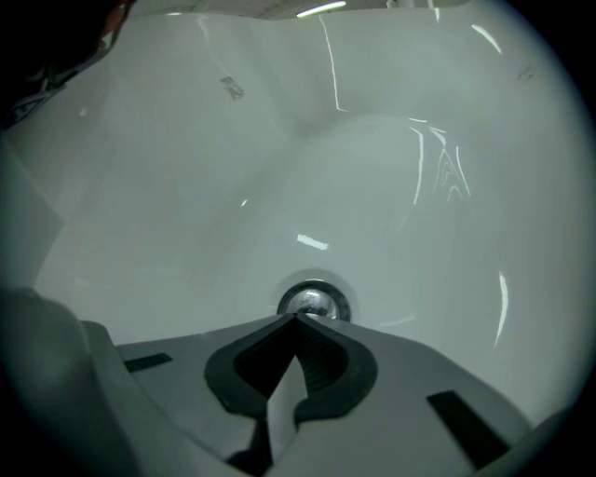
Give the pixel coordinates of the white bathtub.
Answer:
(372,185)

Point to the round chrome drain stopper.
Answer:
(315,302)

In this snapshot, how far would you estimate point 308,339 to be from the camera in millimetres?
86

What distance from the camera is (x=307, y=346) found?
0.086 meters
